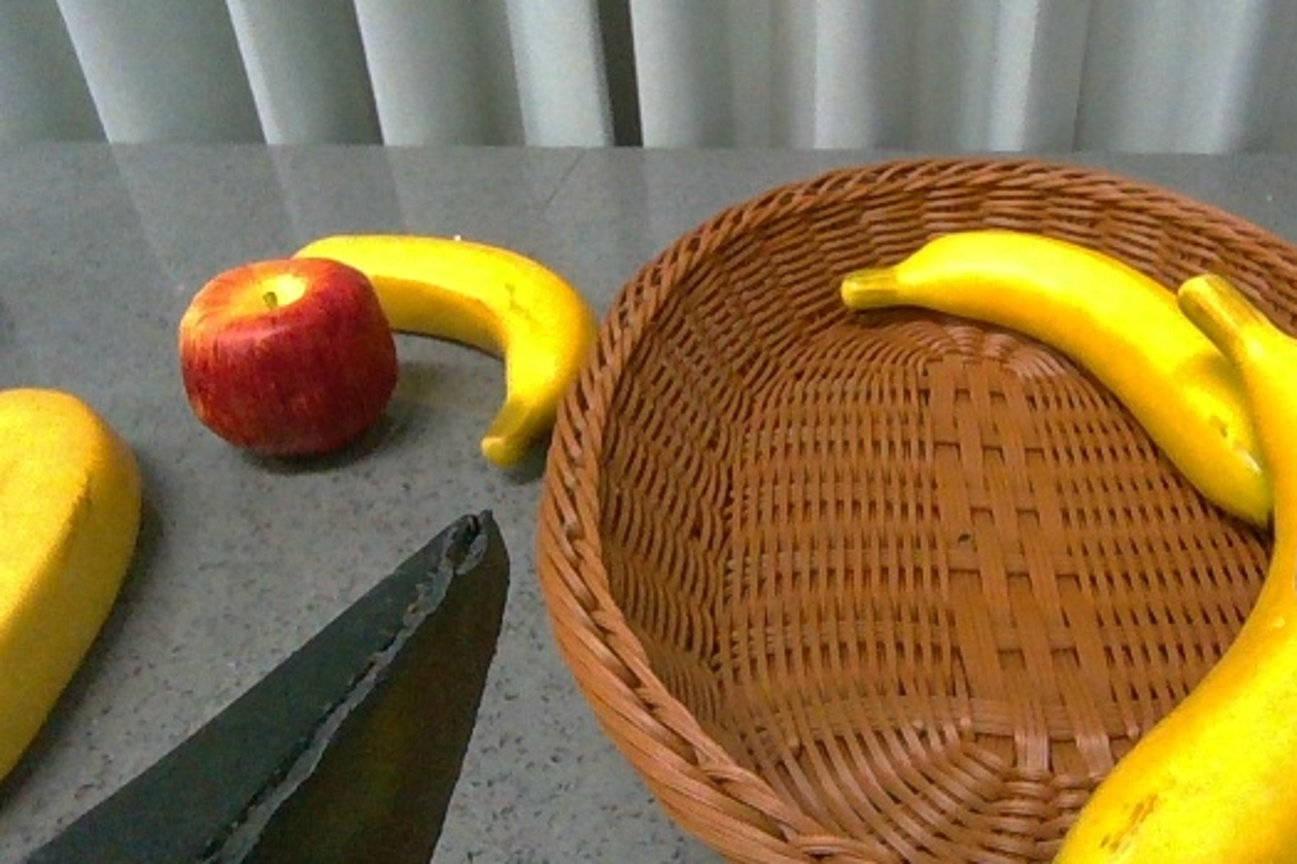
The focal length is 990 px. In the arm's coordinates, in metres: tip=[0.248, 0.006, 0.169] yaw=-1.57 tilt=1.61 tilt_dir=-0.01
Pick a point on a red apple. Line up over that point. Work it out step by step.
Red apple: at (283, 337)
Spot straight below the gripper: below the image
Gap right in the image ≈ -0.184 m
Gap up in the image ≈ 0.212 m
Image right, in the arm's axes = (cos(yaw), sin(yaw)) = (cos(-1.57), sin(-1.57)) = (0.001, -1.000)
Image up, in the arm's axes = (-sin(yaw), cos(yaw)) = (1.000, 0.001)
Move = gap right × image right + gap up × image up = -0.184 × (0.001, -1.000) + 0.212 × (1.000, 0.001) = (0.212, 0.184) m
New position = tip + move = (0.248, 0.006) + (0.212, 0.184) = (0.460, 0.190) m
Length of the move = √(0.212² + 0.184²) = 0.281 m
Lined up to begin with (within 0.02 m)? 0.281 ≥ 0.02, so no
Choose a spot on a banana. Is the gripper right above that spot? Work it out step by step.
Banana: at (486, 298)
Spot straight below the gripper: below the image
Gap right in the image ≈ -0.135 m
Gap up in the image ≈ 0.274 m
Image right, in the arm's axes = (cos(yaw), sin(yaw)) = (cos(-1.57), sin(-1.57)) = (0.001, -1.000)
Image up, in the arm's axes = (-sin(yaw), cos(yaw)) = (1.000, 0.001)
Move = gap right × image right + gap up × image up = -0.135 × (0.001, -1.000) + 0.274 × (1.000, 0.001) = (0.274, 0.135) m
New position = tip + move = (0.248, 0.006) + (0.274, 0.135) = (0.522, 0.141) m
Length of the move = √(0.274² + 0.135²) = 0.305 m
Lined up (within 0.02 m)? 0.305 ≥ 0.02, so no
